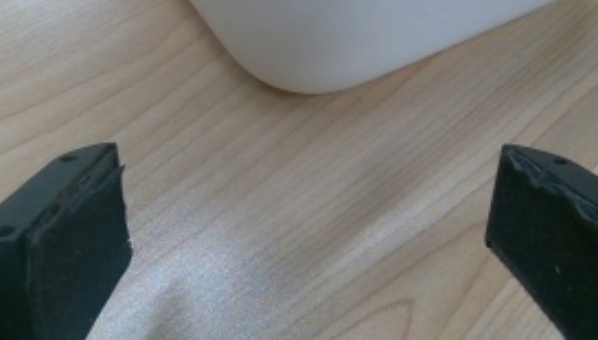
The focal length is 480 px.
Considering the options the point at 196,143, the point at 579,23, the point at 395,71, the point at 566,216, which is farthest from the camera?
the point at 579,23

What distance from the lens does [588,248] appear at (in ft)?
0.248

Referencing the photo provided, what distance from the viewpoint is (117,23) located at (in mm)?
173

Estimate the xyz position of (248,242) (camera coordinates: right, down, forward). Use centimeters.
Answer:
(-1.5, 2.1, 13.6)

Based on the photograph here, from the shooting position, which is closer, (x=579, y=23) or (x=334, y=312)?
(x=334, y=312)

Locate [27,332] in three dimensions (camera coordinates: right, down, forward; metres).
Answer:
(-0.041, 0.024, 0.068)

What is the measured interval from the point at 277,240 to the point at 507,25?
12.9 centimetres

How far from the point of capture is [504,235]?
0.099 m

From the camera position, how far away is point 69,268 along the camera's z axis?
0.077 m

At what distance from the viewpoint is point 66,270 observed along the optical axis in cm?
7.7

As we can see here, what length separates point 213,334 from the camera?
0.401ft

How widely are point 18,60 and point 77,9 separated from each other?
0.030 metres

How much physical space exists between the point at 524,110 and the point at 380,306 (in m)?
0.091

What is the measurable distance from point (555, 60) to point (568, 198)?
0.126m

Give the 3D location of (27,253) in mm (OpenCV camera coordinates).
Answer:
(-40, 12, 67)

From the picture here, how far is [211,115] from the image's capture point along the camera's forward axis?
0.157 meters

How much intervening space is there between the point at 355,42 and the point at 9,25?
0.127 metres

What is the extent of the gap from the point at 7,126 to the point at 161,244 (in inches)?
2.59

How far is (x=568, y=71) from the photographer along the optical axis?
183 millimetres

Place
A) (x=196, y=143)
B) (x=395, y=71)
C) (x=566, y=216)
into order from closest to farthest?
(x=566, y=216) < (x=196, y=143) < (x=395, y=71)

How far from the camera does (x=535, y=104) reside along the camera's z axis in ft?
0.567

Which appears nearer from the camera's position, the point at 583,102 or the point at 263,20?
the point at 263,20

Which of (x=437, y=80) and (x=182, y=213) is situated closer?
(x=182, y=213)
